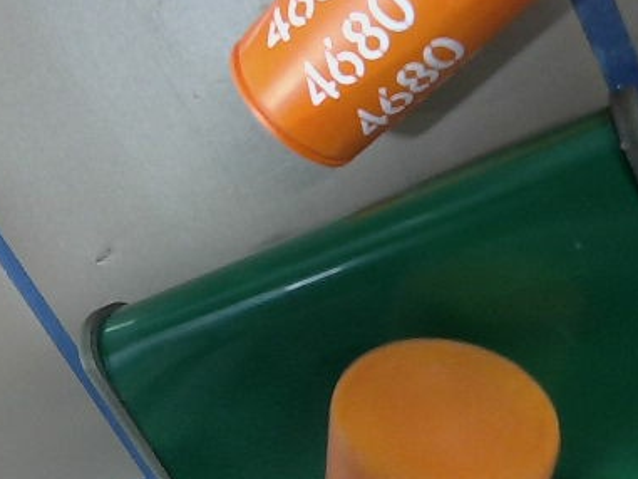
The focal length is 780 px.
Compare the depth of point (41, 210) and point (399, 314). Which is farther? -> point (41, 210)
Compare the depth of point (357, 464) and point (7, 469). Which is farther? -> point (7, 469)
Compare the depth of point (401, 113) and point (59, 191). Which is farther? -> point (59, 191)
Between point (59, 191) and point (483, 360), what's the distance? A rough figure will do. -> 189 mm
Estimate the distance between the camera and point (483, 360). A rough figure will do. -> 168 mm
Kindly provide the distance between point (41, 210) and point (401, 113). A rough figure will do. -> 164 mm
